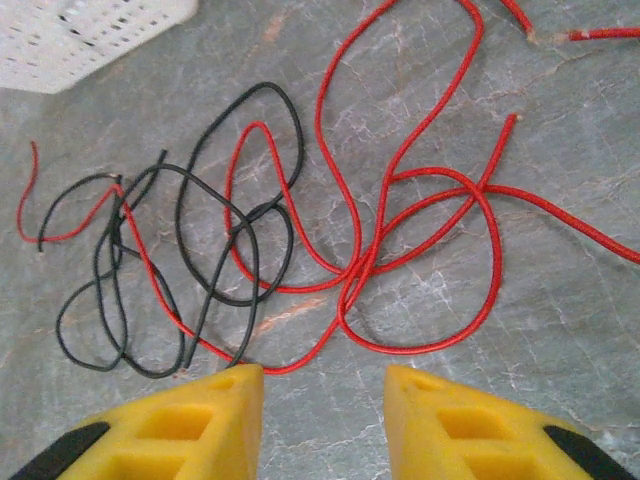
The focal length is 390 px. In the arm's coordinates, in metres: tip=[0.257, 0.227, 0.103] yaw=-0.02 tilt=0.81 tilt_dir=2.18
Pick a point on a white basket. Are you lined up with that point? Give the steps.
White basket: at (56, 42)
Where the gripper would land if it went straight down: (431, 349)
Offset right in the image ≈ -0.234 m
Offset up in the image ≈ 0.199 m
Image right, in the arm's axes = (cos(yaw), sin(yaw)) = (cos(-0.02), sin(-0.02)) = (1.000, -0.020)
Image up, in the arm's axes = (-sin(yaw), cos(yaw)) = (0.020, 1.000)
Move = offset right × image right + offset up × image up = -0.234 × (1.000, -0.020) + 0.199 × (0.020, 1.000) = (-0.230, 0.204) m
New position = tip + move = (0.257, 0.227) + (-0.230, 0.204) = (0.027, 0.431) m
Length of the move = √((-0.230)² + 0.204²) = 0.307 m
Lined up (within 0.02 m)? 0.307 ≥ 0.02, so no
